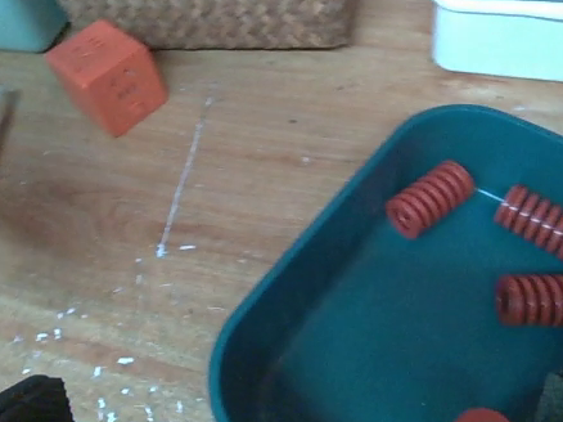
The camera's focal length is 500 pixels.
Could a parallel gripper set to 44 millimetres close around the large red spring located at [441, 189]? yes
Which is more close to camera, the basket located at [219, 3] or the teal tray located at [368, 340]? teal tray
Give the depth of the large red spring located at [441, 189] relative to the camera. Answer in mm. A rough figure will do. Number only. 323
how big is the large red spring located at [441, 189] lengthwise
Answer in mm. A rough figure will do. Number only. 59
